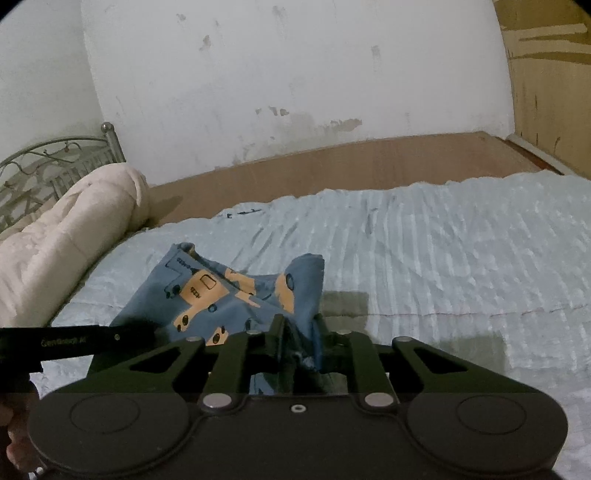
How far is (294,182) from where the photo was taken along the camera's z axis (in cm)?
84.3

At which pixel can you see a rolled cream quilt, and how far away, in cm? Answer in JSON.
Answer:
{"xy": [74, 236], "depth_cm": 52.3}

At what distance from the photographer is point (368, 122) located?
42.72 inches

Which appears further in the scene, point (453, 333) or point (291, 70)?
point (291, 70)

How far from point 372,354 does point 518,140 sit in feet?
3.950

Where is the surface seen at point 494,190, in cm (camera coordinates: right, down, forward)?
(31.6, -10.3, 35.7)

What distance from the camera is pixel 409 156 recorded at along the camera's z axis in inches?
31.70

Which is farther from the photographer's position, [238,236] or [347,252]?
[238,236]

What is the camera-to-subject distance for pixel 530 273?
0.211m

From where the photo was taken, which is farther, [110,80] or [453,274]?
[110,80]

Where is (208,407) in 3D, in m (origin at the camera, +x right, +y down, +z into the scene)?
(-0.020, 0.034, 0.051)

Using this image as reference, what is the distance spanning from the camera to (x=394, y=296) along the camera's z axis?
0.821 ft

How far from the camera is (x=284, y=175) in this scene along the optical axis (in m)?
0.933

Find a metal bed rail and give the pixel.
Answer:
[44,163]

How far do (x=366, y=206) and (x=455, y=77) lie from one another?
97.4 cm

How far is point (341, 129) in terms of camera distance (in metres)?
1.140

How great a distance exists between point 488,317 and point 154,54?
1.770m

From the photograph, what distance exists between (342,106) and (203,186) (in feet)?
2.326

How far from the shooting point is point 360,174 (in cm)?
75.4
